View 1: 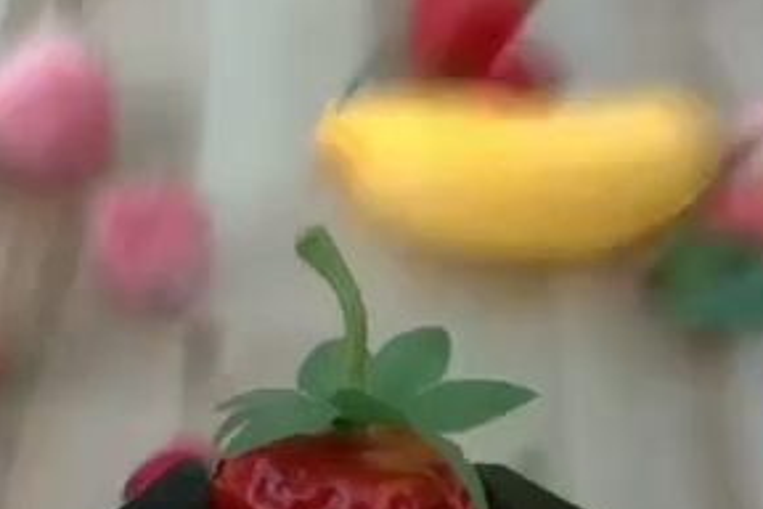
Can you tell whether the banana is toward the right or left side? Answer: Right
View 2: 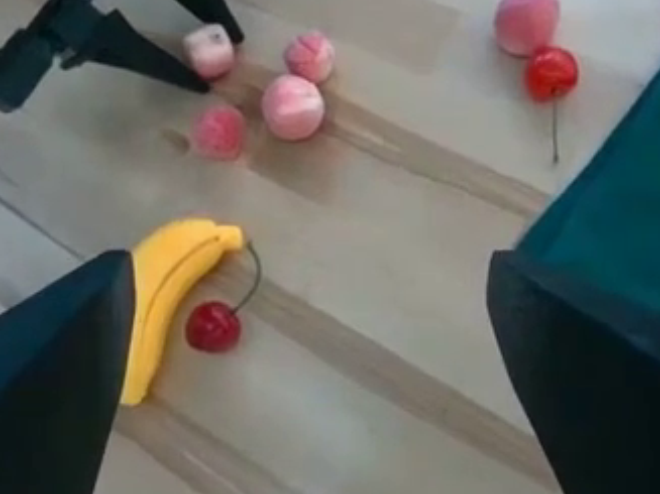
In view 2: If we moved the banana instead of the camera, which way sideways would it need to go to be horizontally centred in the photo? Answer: Right
